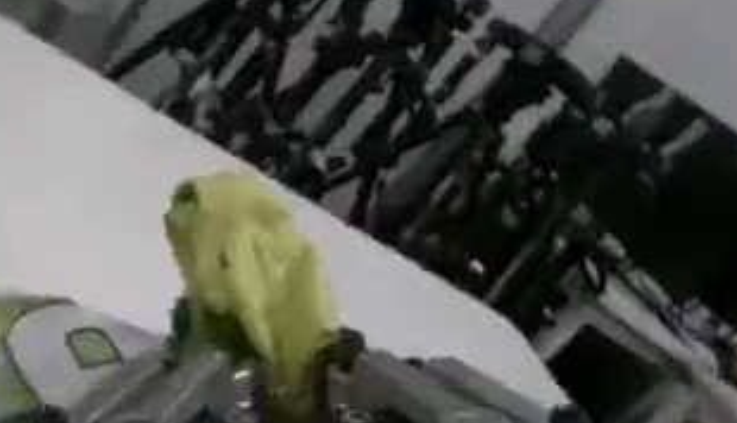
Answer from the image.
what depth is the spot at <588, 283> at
159.5 cm.
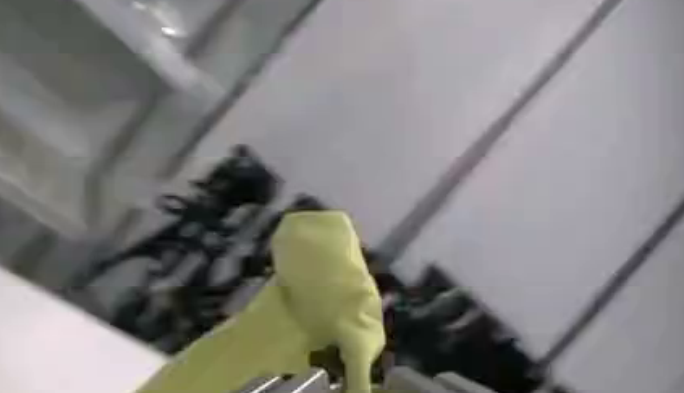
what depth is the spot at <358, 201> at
202.1 cm.
